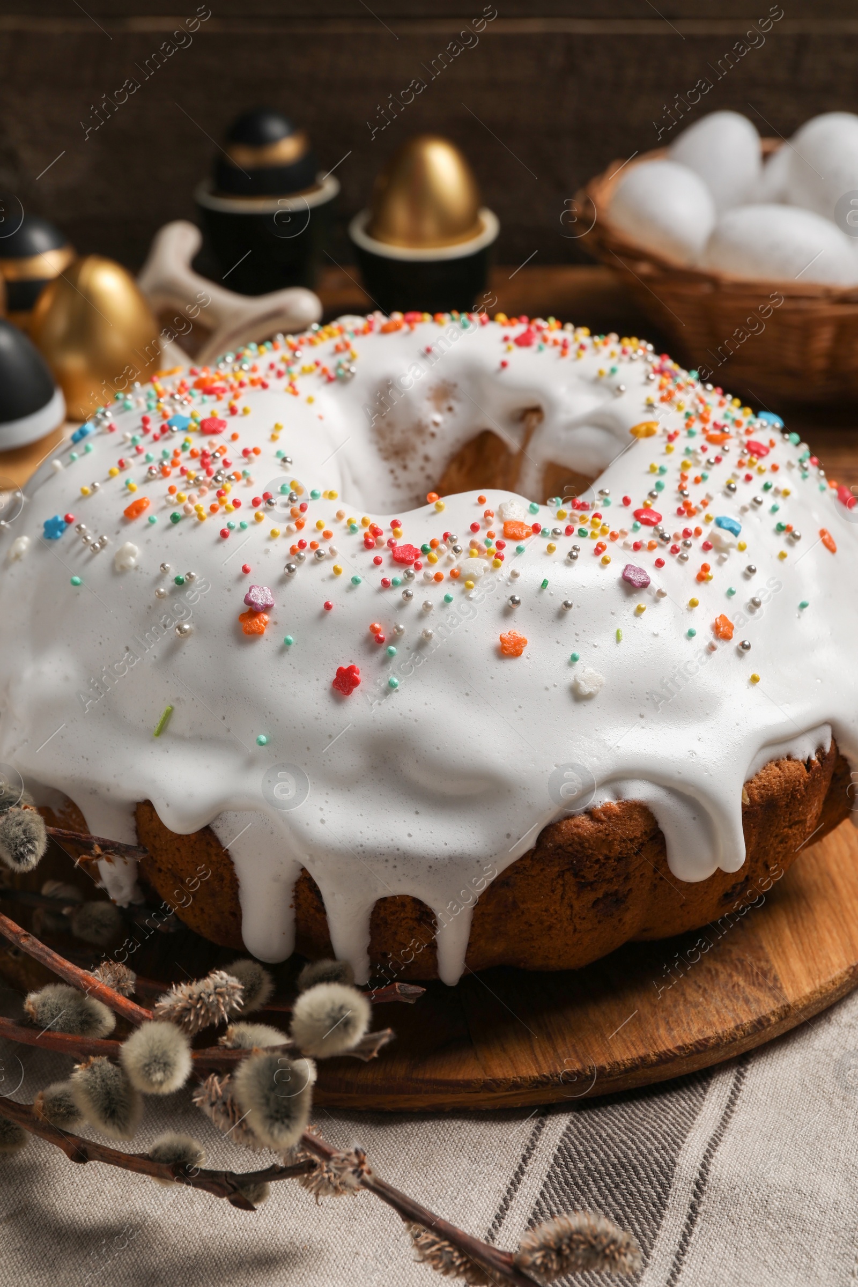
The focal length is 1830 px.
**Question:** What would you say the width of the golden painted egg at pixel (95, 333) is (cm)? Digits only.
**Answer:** 4.6

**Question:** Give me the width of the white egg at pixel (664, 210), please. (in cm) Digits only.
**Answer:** 4.1

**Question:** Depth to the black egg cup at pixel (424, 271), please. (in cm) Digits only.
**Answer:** 74.1

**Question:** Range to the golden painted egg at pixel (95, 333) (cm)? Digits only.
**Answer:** 67.8

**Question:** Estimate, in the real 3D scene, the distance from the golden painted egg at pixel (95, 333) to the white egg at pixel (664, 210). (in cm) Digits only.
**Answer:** 22.2

